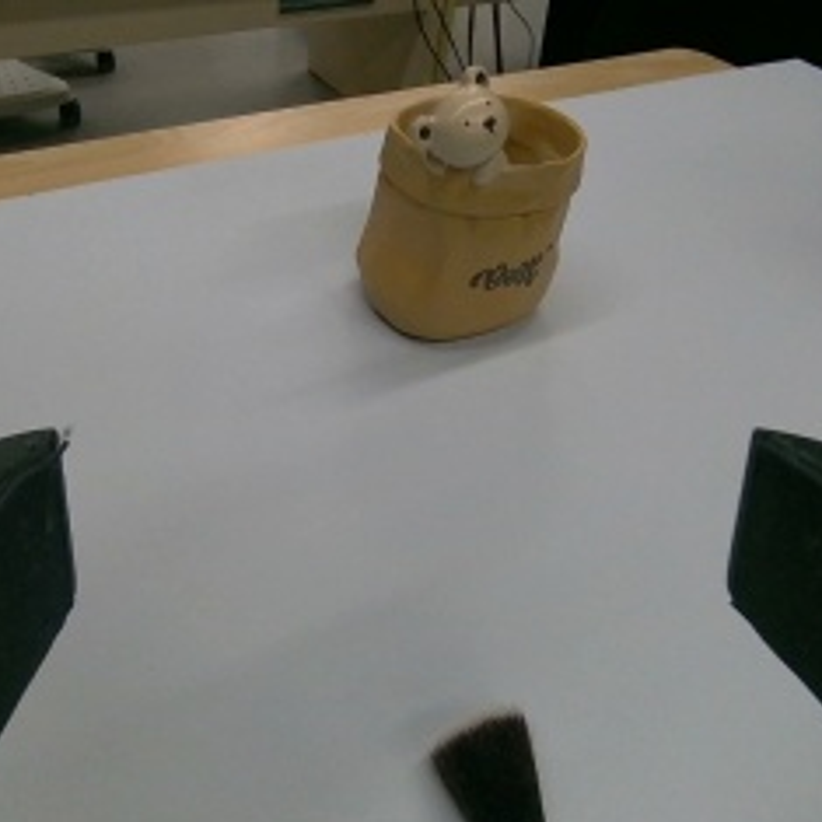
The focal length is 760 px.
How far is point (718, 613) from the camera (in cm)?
23.2
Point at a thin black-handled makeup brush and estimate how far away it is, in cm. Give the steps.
Position in the image: (484, 757)
Endpoints: (449, 790), (538, 771)
Size in the image = sqrt((538 - 449)^2 + (790 - 771)^2) = 91 px
Real size: about 2.3 cm
Distance from the camera = focal length * real size / size in the image = 760 * 2.3 / 91 = 19.2 cm
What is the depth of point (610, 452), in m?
0.279
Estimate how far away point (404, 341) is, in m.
0.321
